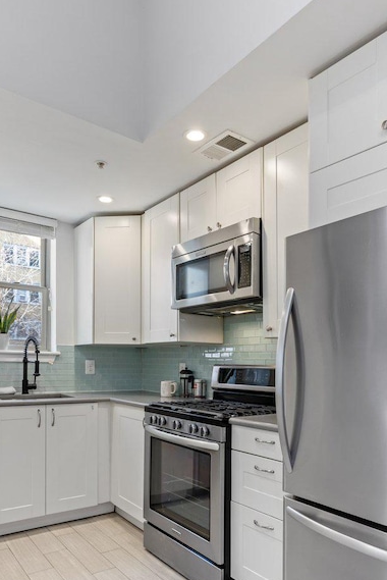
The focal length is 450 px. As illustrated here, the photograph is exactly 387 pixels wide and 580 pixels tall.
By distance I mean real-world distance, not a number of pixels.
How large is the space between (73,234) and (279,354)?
9.63 ft

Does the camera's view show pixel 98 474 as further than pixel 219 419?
Yes

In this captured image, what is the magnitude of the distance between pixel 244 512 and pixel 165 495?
686 mm

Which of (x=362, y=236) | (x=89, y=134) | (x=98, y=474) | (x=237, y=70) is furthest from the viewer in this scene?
(x=98, y=474)

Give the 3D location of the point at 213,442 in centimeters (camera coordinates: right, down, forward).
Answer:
(10, 78, 220)

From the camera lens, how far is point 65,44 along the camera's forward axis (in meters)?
2.46

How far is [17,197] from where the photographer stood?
360 cm

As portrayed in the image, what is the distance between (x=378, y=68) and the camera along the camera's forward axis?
184 cm

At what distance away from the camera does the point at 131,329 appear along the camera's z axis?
147 inches

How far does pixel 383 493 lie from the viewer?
129 cm

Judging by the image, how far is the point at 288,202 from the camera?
8.11 feet

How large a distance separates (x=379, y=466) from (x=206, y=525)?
123cm

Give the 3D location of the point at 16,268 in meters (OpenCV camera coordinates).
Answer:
(-1.50, -0.16, 3.87)

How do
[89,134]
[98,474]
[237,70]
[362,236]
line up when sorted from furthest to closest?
[98,474] → [89,134] → [237,70] → [362,236]

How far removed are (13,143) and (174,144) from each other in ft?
3.07

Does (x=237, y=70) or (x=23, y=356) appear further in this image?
(x=23, y=356)

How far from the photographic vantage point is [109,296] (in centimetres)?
373

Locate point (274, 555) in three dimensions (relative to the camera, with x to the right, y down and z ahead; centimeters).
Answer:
(36, 118, 187)

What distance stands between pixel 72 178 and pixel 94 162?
323 millimetres

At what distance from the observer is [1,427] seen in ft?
9.51

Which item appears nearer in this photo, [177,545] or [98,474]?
[177,545]

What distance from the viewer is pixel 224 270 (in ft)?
9.05

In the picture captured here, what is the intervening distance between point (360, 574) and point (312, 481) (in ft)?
1.04
